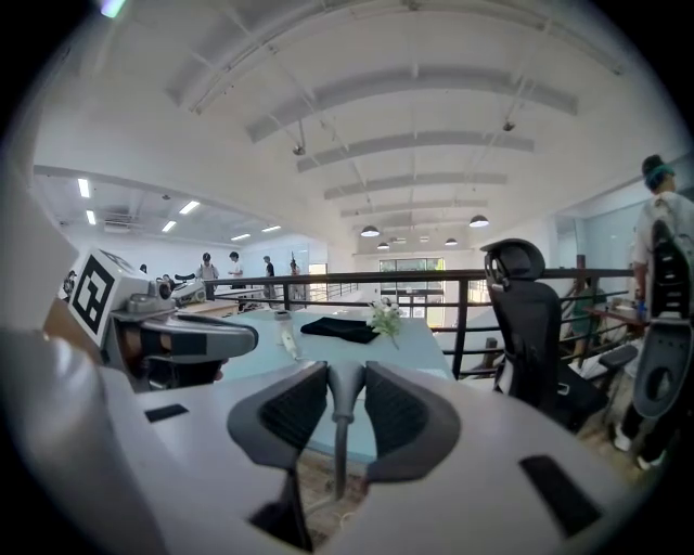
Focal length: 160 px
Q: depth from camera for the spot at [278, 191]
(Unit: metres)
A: The spot at [278, 191] sits about 3.260m away.
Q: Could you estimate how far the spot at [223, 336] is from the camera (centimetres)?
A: 11.7cm, roughly.
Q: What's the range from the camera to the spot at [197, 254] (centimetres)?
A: About 431.7cm.
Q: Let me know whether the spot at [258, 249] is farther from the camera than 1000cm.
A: Nope
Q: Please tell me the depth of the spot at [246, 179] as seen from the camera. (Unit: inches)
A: I'd say 97.3in.
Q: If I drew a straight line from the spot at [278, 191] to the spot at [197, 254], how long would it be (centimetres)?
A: Close to 381.1cm.
